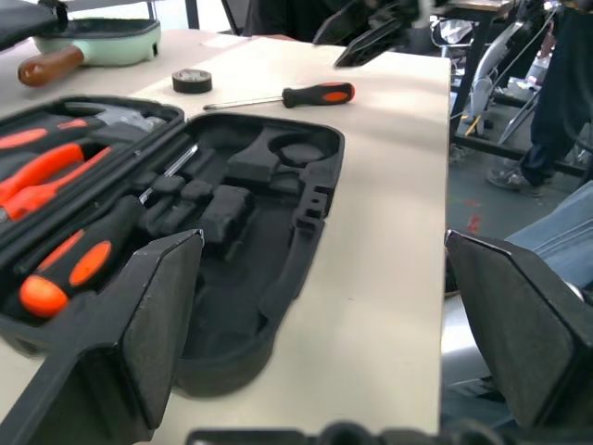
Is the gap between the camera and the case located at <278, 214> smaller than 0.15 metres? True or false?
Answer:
False.
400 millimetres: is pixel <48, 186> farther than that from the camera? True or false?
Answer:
False.
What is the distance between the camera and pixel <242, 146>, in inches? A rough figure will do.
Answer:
13 inches.
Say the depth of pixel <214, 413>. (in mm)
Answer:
145 millimetres.
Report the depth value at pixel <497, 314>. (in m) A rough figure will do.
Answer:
0.08 metres.
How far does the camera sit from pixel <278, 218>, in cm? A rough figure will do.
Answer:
24 centimetres.
